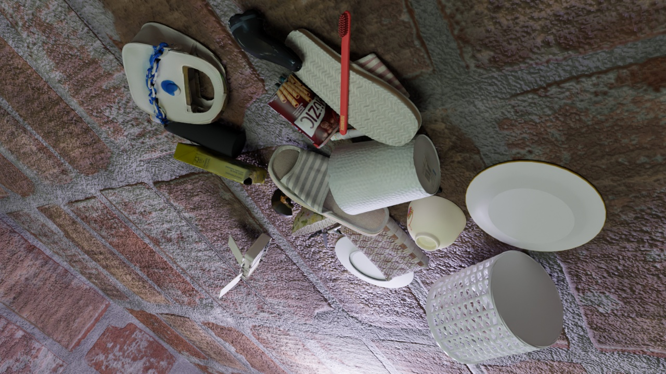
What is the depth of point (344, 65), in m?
0.732
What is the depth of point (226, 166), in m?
1.036
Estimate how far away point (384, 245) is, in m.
1.049
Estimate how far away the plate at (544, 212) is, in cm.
83.7
